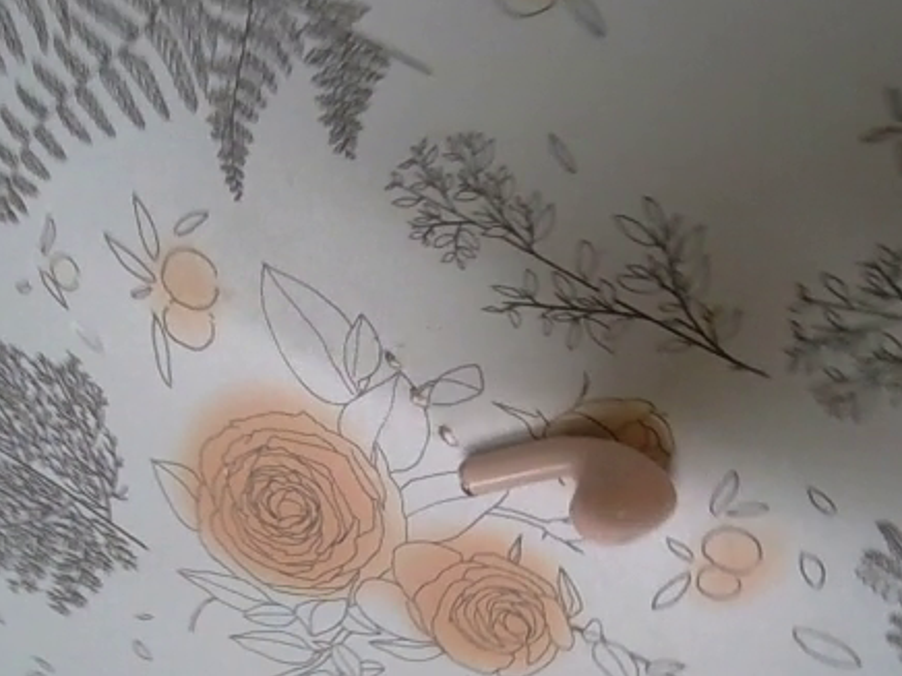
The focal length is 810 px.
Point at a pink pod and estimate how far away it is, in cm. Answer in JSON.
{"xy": [623, 499], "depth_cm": 12.4}
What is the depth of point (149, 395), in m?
0.147
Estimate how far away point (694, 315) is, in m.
0.114
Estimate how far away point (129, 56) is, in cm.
12.1
